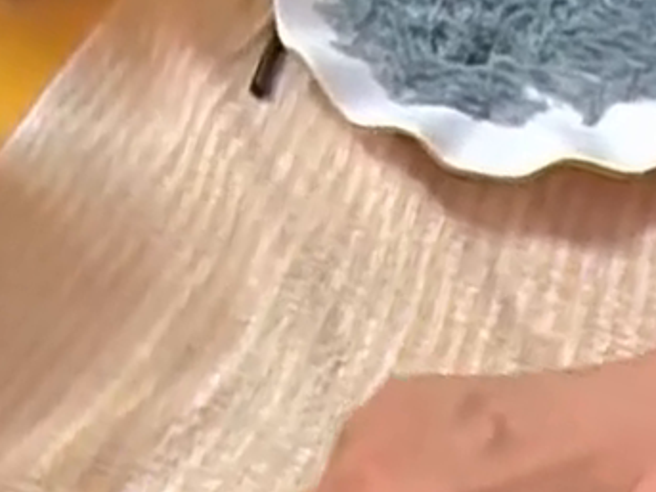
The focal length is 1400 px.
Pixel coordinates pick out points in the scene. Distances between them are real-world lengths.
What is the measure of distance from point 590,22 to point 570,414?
228mm

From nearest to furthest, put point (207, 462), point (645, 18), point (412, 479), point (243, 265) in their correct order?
point (412, 479)
point (207, 462)
point (243, 265)
point (645, 18)

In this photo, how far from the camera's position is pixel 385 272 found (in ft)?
1.439

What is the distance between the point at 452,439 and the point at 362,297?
0.133 metres

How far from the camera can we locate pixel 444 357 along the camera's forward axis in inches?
16.39

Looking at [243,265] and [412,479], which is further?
[243,265]

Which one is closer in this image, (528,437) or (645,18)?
(528,437)

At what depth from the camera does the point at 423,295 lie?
0.430 metres

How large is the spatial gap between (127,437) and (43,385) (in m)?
0.036

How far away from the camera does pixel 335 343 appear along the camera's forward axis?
1.386 feet

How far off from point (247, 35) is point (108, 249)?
10.3 centimetres

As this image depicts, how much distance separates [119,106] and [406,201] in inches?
4.33

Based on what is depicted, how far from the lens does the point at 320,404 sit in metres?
0.409

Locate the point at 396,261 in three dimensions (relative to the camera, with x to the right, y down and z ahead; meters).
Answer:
(0.022, 0.005, 0.441)

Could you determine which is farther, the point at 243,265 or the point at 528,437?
the point at 243,265

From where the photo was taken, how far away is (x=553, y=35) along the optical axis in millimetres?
497

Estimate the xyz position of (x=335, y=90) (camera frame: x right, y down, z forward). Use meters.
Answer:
(0.002, -0.052, 0.472)

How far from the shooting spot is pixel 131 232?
0.458 meters

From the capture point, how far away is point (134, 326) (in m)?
0.435

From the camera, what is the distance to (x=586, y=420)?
0.307m

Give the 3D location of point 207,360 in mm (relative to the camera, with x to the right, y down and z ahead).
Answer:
(-36, 35, 420)

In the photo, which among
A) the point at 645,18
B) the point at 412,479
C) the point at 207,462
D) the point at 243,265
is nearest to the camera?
the point at 412,479

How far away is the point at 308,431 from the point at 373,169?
101 mm
